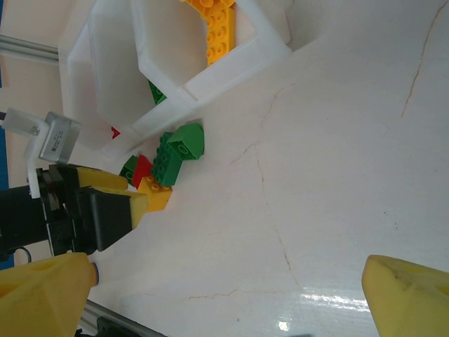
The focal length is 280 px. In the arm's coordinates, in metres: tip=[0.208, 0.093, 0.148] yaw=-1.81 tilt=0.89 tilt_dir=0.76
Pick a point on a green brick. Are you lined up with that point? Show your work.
Green brick: pixel (186, 142)
Going straight down, the gripper lands at: (372, 212)
Error right in the image ≈ -0.181 m
Error up in the image ≈ 0.056 m
Image right, in the arm's axes = (cos(yaw), sin(yaw)) = (cos(-1.81), sin(-1.81)) = (-0.237, -0.972)
Image up, in the arm's axes = (-sin(yaw), cos(yaw)) = (0.972, -0.237)
Move = error right · image right + error up · image up = -0.181 · (-0.237, -0.972) + 0.056 · (0.972, -0.237) = (0.097, 0.163) m
Goal = tip + move = (0.208, 0.093) + (0.097, 0.163) = (0.305, 0.256) m
Length of the move = √(0.097² + 0.163²) = 0.190 m
Lined up (within 0.02 m)? 0.190 ≥ 0.02, so no
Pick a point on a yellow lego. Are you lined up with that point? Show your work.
Yellow lego: pixel (158, 193)
Going straight down, the gripper lands at: (372, 212)
Error right in the image ≈ -0.250 m
Error up in the image ≈ -0.008 m, ignoring height (the point only appears above the landing spot because of the viewpoint)
Image right, in the arm's axes = (cos(yaw), sin(yaw)) = (cos(-1.81), sin(-1.81)) = (-0.237, -0.972)
Image up, in the arm's axes = (-sin(yaw), cos(yaw)) = (0.972, -0.237)
Move = error right · image right + error up · image up = -0.250 · (-0.237, -0.972) + (-0.008) · (0.972, -0.237) = (0.051, 0.245) m
Goal = tip + move = (0.208, 0.093) + (0.051, 0.245) = (0.259, 0.338) m
Length of the move = √(0.051² + 0.245²) = 0.250 m
Lined up (within 0.02 m)? 0.250 ≥ 0.02, so no
